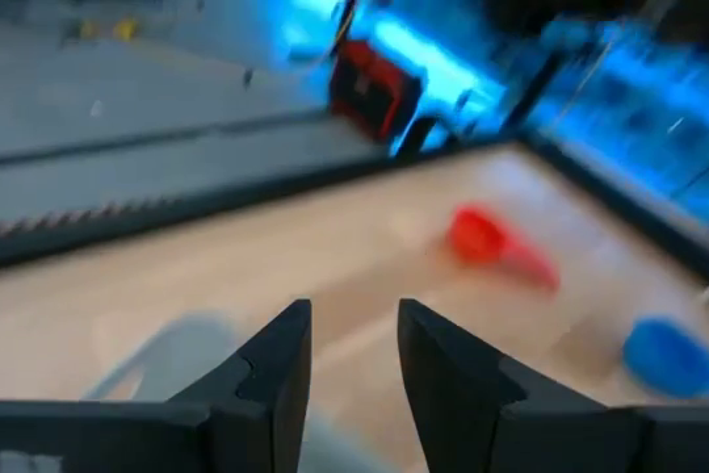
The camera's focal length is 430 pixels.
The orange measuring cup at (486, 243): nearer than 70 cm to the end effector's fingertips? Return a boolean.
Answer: True
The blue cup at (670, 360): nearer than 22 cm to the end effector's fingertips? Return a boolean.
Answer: False
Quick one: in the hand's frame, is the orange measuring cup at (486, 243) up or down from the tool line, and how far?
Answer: Down 9.2 cm
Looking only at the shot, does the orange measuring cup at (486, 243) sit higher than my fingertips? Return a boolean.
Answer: True
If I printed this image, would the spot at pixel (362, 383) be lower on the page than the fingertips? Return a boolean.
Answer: True
